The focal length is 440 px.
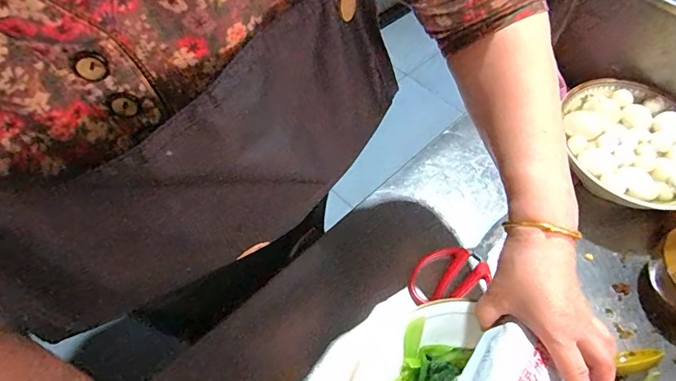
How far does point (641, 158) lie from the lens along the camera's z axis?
20.51 inches

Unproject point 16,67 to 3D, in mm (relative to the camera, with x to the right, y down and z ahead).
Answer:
(-116, -44, 172)

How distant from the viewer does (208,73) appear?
0.680ft

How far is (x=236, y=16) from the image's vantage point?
19.6 centimetres

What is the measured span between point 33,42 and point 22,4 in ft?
0.055

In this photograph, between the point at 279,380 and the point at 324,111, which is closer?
the point at 324,111

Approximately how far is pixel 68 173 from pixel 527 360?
0.323 meters

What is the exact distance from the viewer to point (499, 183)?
1.905 feet

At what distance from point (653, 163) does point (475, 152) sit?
222 mm

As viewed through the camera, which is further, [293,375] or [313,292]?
[313,292]

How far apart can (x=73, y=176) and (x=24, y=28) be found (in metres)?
0.069

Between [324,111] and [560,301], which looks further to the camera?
[560,301]

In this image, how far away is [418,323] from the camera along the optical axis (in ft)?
1.335

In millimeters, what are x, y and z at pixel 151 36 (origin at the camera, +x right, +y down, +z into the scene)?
(-75, -63, 190)

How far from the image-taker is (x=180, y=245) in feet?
0.846

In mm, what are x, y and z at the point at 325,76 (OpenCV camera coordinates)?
(-5, -61, 239)

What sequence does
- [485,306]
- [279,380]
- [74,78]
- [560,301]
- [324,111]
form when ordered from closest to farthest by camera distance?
[74,78]
[324,111]
[560,301]
[485,306]
[279,380]

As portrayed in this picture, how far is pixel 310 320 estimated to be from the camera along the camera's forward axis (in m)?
0.528

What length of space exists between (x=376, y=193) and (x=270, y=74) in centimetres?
38.3

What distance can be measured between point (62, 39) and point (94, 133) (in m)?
0.045

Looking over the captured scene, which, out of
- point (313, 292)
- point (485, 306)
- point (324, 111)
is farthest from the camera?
point (313, 292)

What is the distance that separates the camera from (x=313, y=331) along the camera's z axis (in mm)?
521

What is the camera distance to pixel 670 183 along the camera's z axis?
0.495 metres
